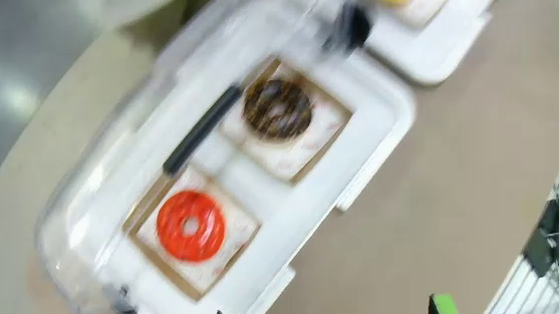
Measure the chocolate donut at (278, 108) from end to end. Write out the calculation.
Physical size ≈ 8.9 cm
Opposite edges: (244, 106), (312, 112)
Apparent size = √((312 − 244)² + (112 − 106)²) = 68 px
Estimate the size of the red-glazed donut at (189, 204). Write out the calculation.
Physical size ≈ 8.9 cm
Opposite edges: (190, 191), (190, 261)
Apparent size = 261 − 191 = 70 px
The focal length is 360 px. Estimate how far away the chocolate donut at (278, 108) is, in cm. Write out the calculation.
Depth = focal length × physical size / apparent size = 360 × 8.9 / 68 = 47.1 cm
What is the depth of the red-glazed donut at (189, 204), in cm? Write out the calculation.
Depth = focal length × physical size / apparent size = 360 × 8.9 / 70 = 45.8 cm
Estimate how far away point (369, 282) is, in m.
0.469
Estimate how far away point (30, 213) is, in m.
0.479
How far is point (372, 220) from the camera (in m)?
0.479
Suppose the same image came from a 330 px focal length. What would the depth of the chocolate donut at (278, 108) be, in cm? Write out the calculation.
Depth = focal length × physical size / apparent size = 330 × 8.9 / 68 = 43.2 cm
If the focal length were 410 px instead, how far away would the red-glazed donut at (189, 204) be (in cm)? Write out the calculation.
Depth = focal length × physical size / apparent size = 410 × 8.9 / 70 = 52.1 cm
